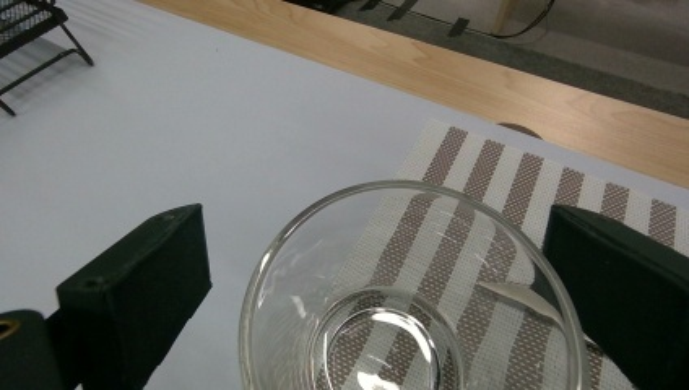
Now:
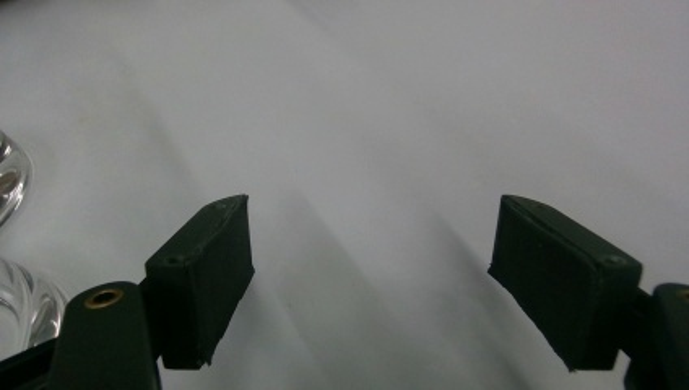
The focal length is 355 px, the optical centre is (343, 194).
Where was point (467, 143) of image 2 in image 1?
[103, 243]
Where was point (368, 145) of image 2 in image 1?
[21, 272]
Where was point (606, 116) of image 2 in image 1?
[206, 187]
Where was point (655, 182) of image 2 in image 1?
[228, 229]
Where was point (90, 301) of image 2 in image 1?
on the gripper
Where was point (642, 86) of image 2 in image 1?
[233, 156]
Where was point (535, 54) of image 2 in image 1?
[164, 150]
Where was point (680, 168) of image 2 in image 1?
[245, 212]
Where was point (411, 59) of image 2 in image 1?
[67, 182]
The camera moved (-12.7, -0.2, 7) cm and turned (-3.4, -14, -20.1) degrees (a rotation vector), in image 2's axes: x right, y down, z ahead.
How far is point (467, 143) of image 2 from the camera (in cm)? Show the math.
Same point in image 1: (103, 243)
Lens distortion: small
Corrected for the turn = (103, 243) rotated by (3.4, 14, 20.1) degrees = (214, 156)
Parallax in x = 214 - 467 = -253 px
Pixels from centre = 214 - 343 = -129 px
Depth = (focal length * move right - pixels from centre * move ahead) / parallax = (355 * (-12.7) - (-129) * 7) / (-253) = (-4508.5 - (-903)) / (-253) = -3605.5 / (-253) = 14.3 cm
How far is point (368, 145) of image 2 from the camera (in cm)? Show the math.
Same point in image 1: (21, 272)
Lens distortion: small
Corrected for the turn = (21, 272) rotated by (3.4, 14, 20.1) degrees = (150, 157)
Parallax in x = 150 - 368 = -218 px
Pixels from centre = 150 - 343 = -193 px
Depth = (focal length * move right - pixels from centre * move ahead) / parallax = (355 * (-12.7) - (-193) * 7) / (-218) = (-4508.5 - (-1351)) / (-218) = -3157.5 / (-218) = 14.5 cm
